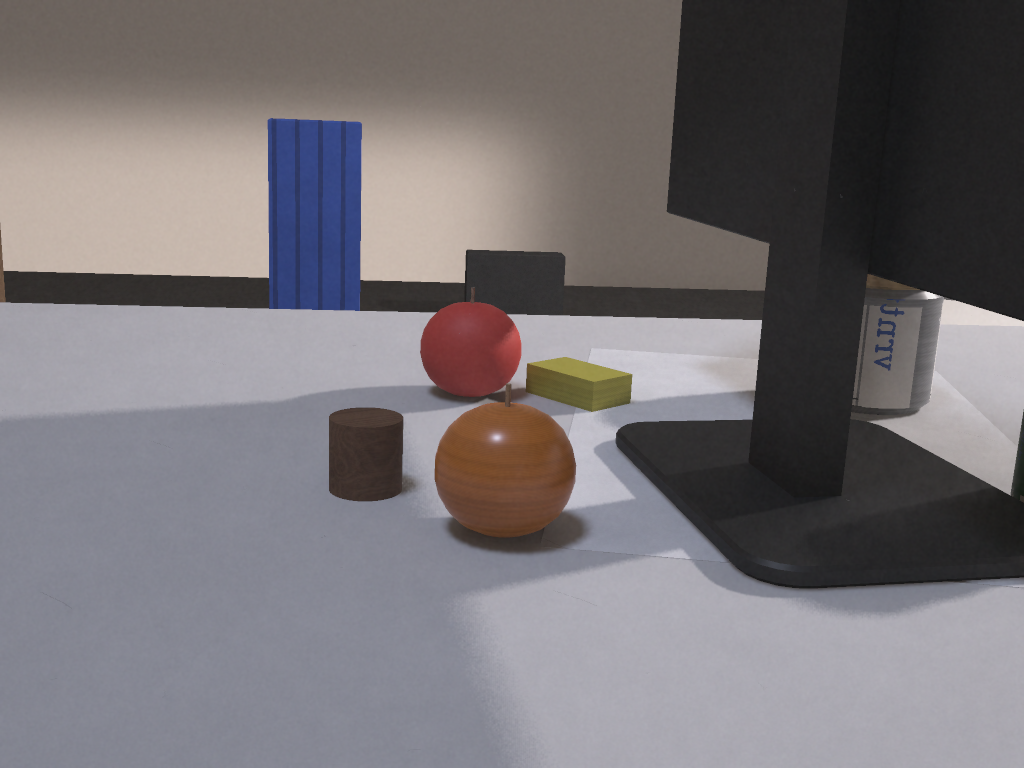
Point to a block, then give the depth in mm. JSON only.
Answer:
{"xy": [579, 383], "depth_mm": 731}

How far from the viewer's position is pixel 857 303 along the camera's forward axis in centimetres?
53.3

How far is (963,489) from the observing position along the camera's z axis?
0.574 m

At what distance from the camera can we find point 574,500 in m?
0.564

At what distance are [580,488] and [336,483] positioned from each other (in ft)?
0.406

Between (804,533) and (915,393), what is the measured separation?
0.930ft

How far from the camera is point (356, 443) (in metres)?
0.543

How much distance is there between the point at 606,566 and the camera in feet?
1.593

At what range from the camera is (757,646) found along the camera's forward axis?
0.419 meters

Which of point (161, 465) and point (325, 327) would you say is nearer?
point (161, 465)

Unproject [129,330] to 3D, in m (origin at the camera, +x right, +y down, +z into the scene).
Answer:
(-0.306, -0.043, 0.910)

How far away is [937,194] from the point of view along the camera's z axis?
0.477 m

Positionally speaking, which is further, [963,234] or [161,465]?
[161,465]

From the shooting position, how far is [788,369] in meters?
0.556

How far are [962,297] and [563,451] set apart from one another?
0.176m

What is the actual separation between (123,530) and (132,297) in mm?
4148

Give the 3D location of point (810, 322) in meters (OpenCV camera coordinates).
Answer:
(0.140, -0.029, 0.533)

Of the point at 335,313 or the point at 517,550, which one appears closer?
the point at 517,550
